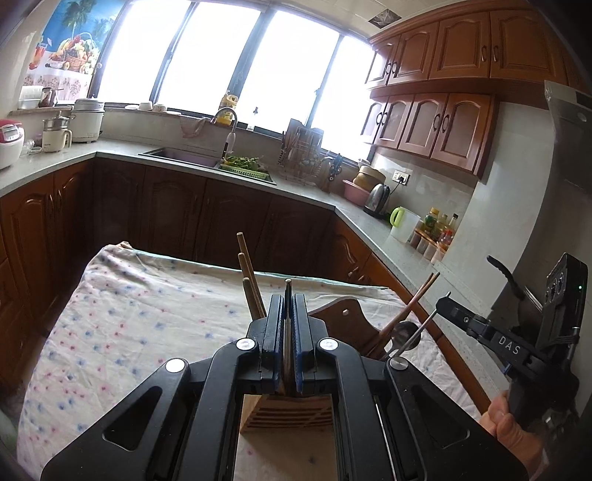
Q: How far away from the viewer does point [209, 222] sit? Roughly is fine. Answer in a sentence.
A: In this image, the depth of point [209, 222] is roughly 1198 millimetres.
Q: From the camera, how far is point [213, 346]? Roughly is fine. Answer in a sentence.
A: From the viewpoint of this photo, point [213, 346] is 304 millimetres away.
Q: Does the gap between the lens and point [155, 124] exceed 2000 millimetres?
A: Nope
Q: Please tell me whether point [114, 309] or point [135, 349] is farther from the camera. Answer in a sentence.
A: Of the two, point [114, 309] and point [135, 349], the farther is point [114, 309].
Q: Which lies at a shorter distance from the camera: point [384, 121] or point [120, 363]? Answer in a sentence.
A: Point [384, 121] and point [120, 363] differ in depth, and the closer of them is point [120, 363].
Q: how far away is point [209, 222] from point [213, 346]
Roughly is fine. Answer in a sentence.
A: distance from point [213, 346] to point [209, 222] is roughly 981 millimetres
Q: Between point [155, 124] and point [120, 363], how far is it? Roughly is fine. Answer in a sentence.
A: The actual distance between point [120, 363] and point [155, 124] is close to 1693 millimetres.
